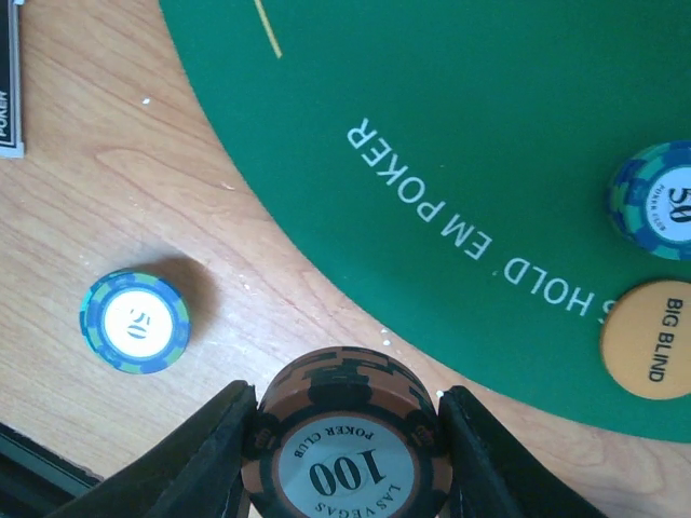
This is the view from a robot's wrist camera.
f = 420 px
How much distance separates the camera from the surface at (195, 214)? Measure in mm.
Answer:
Close to 171 millimetres.
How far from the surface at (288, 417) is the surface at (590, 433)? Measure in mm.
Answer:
About 161 millimetres.
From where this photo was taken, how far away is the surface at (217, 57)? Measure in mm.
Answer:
The surface at (217, 57) sits about 161 millimetres away.
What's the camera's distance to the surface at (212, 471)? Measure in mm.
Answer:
64 millimetres from the camera.
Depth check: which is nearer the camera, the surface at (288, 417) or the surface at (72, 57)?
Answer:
The surface at (288, 417) is the nearer one.
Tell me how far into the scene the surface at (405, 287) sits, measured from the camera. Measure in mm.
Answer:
Roughly 171 millimetres from the viewpoint.
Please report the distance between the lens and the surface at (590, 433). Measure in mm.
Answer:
It's 179 millimetres away.
